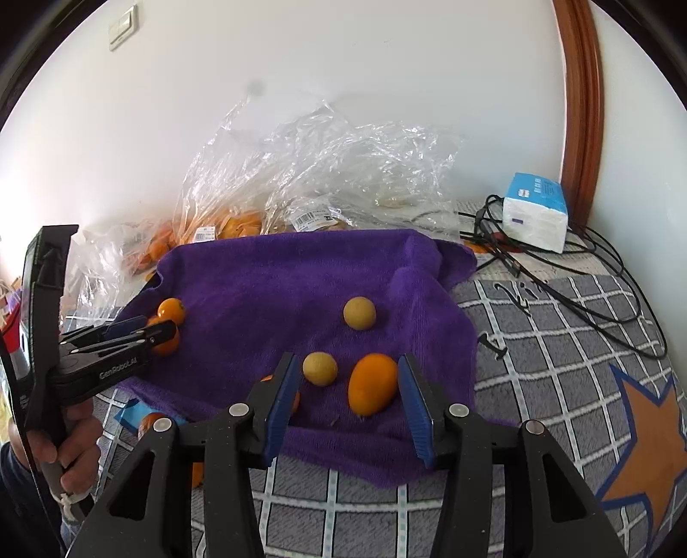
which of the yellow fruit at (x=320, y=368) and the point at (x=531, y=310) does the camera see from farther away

the point at (x=531, y=310)

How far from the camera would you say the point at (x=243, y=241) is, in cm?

29.9 centimeters

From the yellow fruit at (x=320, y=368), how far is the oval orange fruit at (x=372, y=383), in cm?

3.9 centimeters

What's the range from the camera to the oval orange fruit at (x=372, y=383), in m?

0.153 meters

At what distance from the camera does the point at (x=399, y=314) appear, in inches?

8.2 inches

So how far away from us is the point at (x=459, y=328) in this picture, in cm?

18.1 centimeters

